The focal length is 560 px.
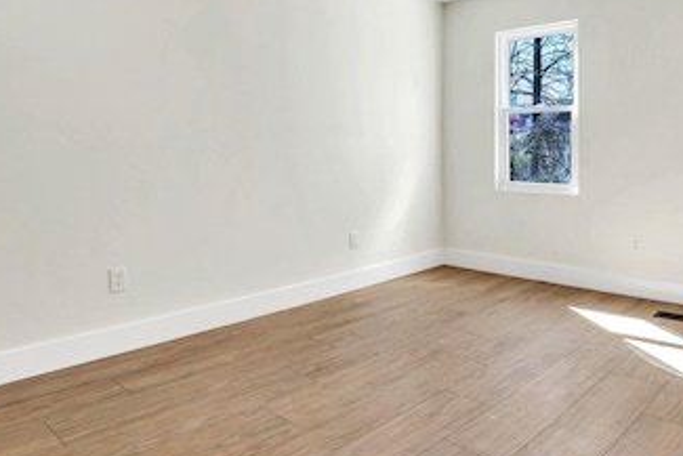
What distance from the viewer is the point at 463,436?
7.48 ft

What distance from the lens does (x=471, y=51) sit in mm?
4932

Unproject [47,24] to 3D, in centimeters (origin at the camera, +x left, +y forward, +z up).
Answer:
(148, 282, 105)

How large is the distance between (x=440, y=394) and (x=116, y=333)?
1790 millimetres

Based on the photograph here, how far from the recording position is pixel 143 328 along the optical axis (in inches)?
131

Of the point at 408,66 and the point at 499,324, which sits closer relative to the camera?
the point at 499,324

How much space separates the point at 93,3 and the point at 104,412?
6.72 ft

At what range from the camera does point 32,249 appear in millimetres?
2920

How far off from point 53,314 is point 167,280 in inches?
24.2

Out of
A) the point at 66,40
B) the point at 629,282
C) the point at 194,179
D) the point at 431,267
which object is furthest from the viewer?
the point at 431,267

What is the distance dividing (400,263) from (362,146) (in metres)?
1.12

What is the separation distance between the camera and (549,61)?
4.52 metres

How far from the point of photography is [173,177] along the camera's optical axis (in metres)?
3.40

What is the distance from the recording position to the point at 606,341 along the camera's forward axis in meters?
3.24

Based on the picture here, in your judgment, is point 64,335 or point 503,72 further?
point 503,72

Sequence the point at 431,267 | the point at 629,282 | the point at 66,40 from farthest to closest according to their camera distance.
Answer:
the point at 431,267 → the point at 629,282 → the point at 66,40

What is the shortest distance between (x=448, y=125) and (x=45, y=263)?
357 centimetres

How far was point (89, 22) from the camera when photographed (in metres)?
2.95

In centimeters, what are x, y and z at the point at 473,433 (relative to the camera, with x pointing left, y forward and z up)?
(-53, 230, -80)

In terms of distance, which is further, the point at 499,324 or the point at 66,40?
the point at 499,324

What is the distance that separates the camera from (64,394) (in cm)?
276

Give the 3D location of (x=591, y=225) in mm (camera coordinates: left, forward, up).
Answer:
(-1990, 4324, 33)

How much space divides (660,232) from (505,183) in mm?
1351
